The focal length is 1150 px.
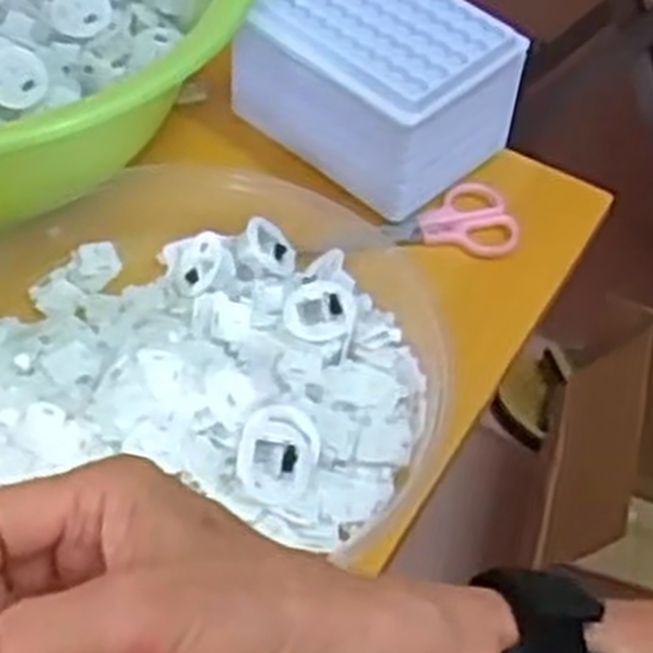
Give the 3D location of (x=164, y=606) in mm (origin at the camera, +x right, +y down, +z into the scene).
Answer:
(-39, 66, 284)

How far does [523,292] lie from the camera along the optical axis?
595mm

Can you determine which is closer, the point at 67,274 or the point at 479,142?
the point at 67,274

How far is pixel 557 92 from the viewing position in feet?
4.57

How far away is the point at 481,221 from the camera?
2.019 ft

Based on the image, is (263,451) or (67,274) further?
(67,274)

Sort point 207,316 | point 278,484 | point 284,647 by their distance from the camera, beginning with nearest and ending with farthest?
point 284,647, point 278,484, point 207,316

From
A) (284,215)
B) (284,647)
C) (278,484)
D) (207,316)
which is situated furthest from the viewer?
(284,215)

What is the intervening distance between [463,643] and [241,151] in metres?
0.38

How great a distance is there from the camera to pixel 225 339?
0.53 m

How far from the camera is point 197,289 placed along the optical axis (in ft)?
1.81

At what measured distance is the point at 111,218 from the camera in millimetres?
583

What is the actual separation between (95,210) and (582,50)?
94.3cm

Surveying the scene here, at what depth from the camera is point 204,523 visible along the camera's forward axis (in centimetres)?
31.0

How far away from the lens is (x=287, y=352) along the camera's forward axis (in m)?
0.52

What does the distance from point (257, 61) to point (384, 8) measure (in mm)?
73

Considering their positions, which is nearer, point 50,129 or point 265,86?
point 50,129

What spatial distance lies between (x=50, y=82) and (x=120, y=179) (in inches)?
2.44

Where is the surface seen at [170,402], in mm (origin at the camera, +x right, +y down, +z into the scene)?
(-67, 32, 503)

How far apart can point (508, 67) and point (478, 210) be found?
3.09 inches

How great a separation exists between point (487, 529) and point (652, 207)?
52.2 cm

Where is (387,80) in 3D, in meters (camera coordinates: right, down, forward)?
(0.030, -0.121, 0.561)

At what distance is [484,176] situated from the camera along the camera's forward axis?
0.64 m
